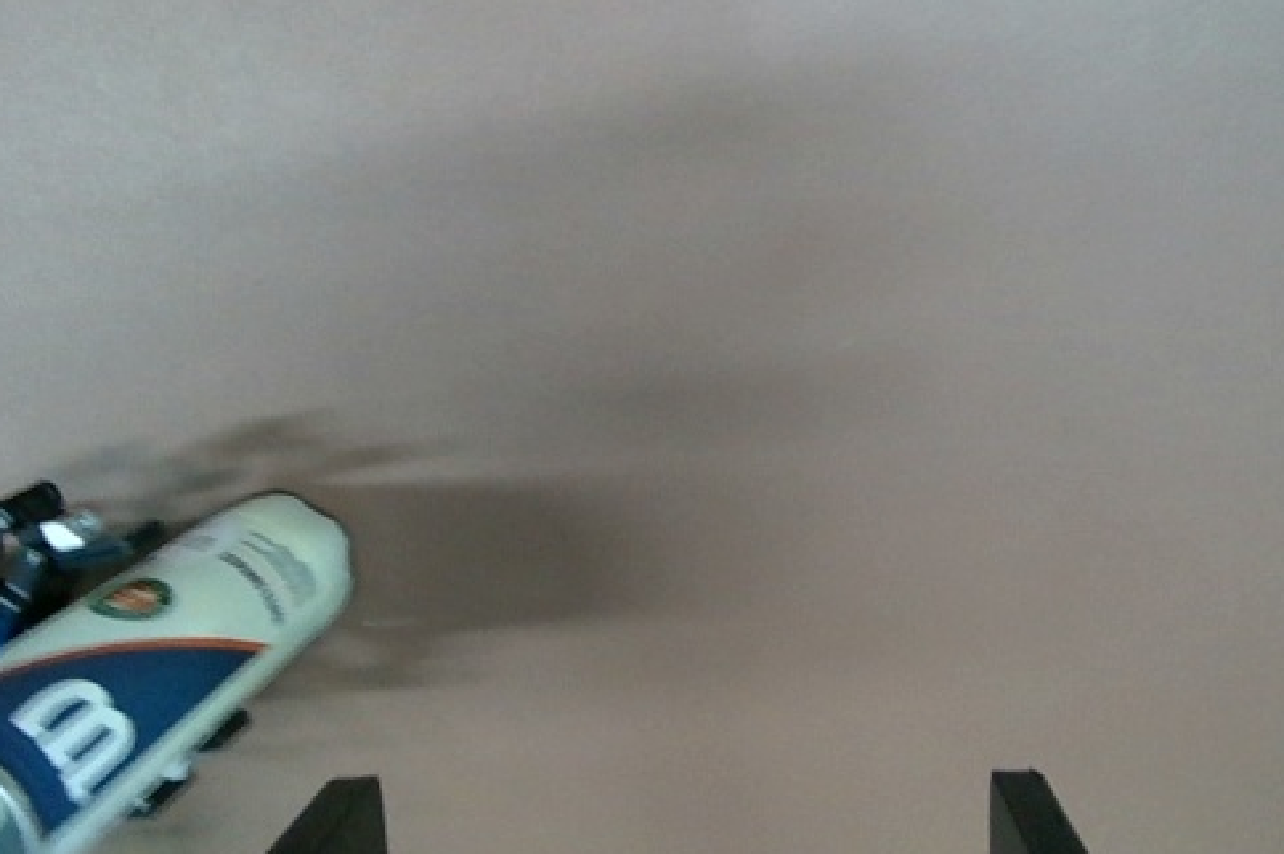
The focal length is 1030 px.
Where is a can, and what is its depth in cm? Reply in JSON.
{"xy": [35, 751], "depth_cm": 33.7}
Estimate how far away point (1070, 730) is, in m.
0.51
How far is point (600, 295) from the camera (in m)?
0.45
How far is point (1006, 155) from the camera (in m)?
0.41
